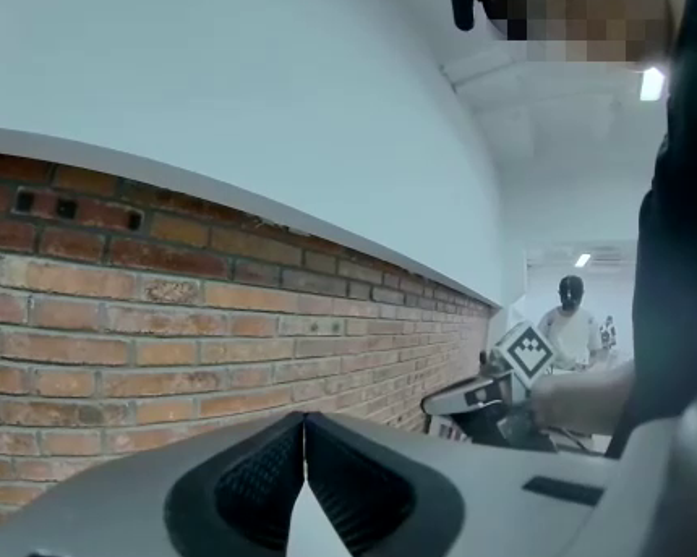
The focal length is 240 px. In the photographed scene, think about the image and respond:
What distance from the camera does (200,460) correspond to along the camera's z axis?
5.5 centimetres

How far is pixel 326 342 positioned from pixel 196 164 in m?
0.541

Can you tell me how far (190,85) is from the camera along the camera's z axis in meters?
0.271

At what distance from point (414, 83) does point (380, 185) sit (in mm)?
690

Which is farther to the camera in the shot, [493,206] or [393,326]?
[493,206]

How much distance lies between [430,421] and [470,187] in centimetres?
139.4

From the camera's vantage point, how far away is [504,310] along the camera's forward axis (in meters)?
2.542

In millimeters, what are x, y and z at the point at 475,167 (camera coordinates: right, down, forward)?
(920, -781, 1645)

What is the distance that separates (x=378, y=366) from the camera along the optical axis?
88.0 centimetres

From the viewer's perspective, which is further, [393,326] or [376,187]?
[393,326]

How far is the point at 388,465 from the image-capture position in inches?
2.50

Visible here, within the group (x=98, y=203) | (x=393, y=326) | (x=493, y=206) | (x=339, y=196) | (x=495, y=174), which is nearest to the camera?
(x=98, y=203)

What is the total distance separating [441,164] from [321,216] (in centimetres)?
82.8

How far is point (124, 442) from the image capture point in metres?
0.267

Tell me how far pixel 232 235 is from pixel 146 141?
10.06 inches

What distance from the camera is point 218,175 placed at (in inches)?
12.26

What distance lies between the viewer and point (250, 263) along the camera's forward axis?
0.499m

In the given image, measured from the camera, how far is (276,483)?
0.239 ft

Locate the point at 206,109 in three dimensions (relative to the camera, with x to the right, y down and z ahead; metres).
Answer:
(-0.202, -0.267, 0.294)

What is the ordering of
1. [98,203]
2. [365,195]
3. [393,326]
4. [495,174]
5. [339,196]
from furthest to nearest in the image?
[495,174] > [393,326] > [365,195] > [339,196] > [98,203]

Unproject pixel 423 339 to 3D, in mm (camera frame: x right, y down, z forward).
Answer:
(373, 291, 1184)

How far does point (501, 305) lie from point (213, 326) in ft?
8.882

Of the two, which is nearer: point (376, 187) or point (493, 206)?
point (376, 187)
